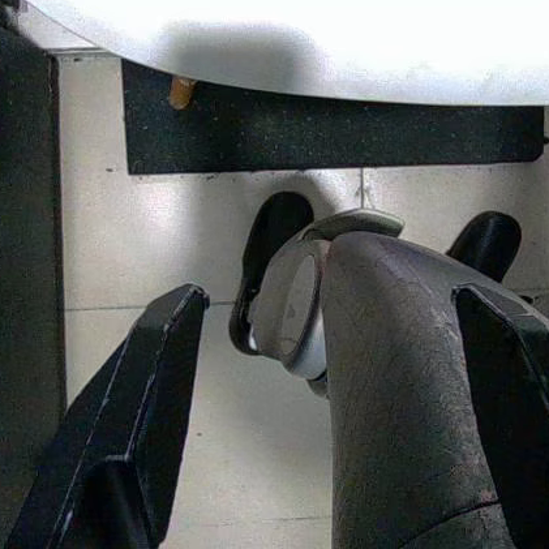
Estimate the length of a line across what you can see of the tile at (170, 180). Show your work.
Physical span ≈ 34.2 cm
Opposite edges: (61, 183), (358, 177)
Span in the image = √((358 − 61)² + (183 − 177)²) = 297 px
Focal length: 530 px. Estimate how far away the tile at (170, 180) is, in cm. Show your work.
Depth = focal length × physical span / span in the image = 530 × 34.2 / 297 = 61.0 cm
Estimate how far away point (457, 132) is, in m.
0.628
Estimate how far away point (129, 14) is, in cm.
17.8
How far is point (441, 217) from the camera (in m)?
0.638
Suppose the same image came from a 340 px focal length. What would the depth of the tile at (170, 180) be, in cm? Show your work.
Depth = focal length × physical span / span in the image = 340 × 34.2 / 297 = 39.2 cm
